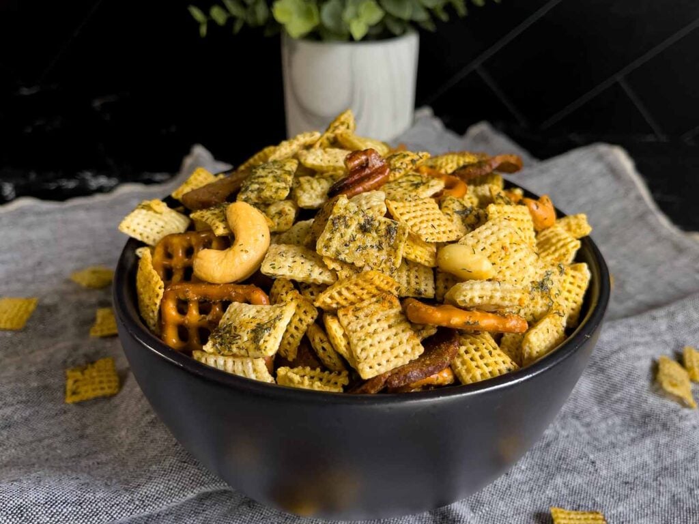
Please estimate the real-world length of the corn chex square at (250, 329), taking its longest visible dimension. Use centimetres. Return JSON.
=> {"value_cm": 3}
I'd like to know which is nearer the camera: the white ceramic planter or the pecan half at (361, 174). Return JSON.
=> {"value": "pecan half"}
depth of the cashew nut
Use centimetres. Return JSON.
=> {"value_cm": 32}
